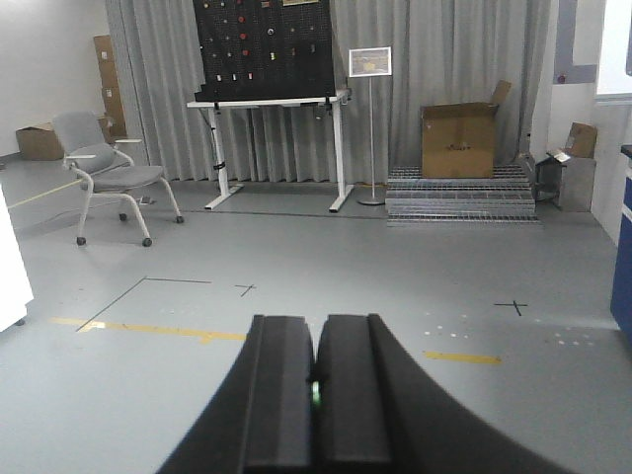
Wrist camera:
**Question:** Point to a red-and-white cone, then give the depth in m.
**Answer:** I'd need a view that shows the red-and-white cone, and this one doesn't.

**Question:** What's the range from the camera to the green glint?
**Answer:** Looks like 0.09 meters.

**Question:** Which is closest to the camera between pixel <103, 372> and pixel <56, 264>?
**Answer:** Pretty sure it's pixel <103, 372>.

